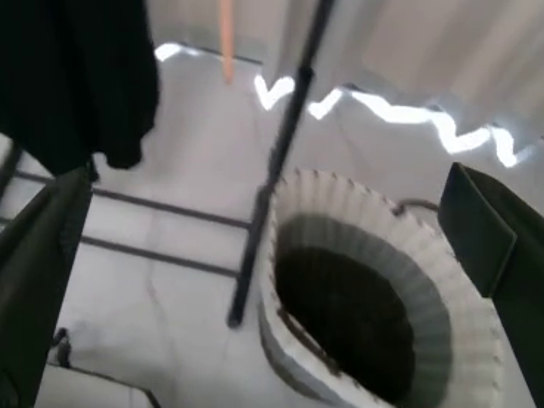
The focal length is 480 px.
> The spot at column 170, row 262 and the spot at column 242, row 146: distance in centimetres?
About 41.1 centimetres, straight-line.
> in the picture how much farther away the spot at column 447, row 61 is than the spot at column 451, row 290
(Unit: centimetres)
Approximately 40.1 centimetres.
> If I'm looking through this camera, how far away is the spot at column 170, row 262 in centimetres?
Somewhere near 124.0 centimetres.
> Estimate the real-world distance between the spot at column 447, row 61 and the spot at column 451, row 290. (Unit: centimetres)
About 69.6 centimetres apart.
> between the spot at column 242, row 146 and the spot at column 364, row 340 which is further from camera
The spot at column 242, row 146 sits farther back.
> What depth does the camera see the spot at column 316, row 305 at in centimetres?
Its depth is about 119.5 centimetres.
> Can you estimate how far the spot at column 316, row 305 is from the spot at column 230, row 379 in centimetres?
Looks like 27.1 centimetres.
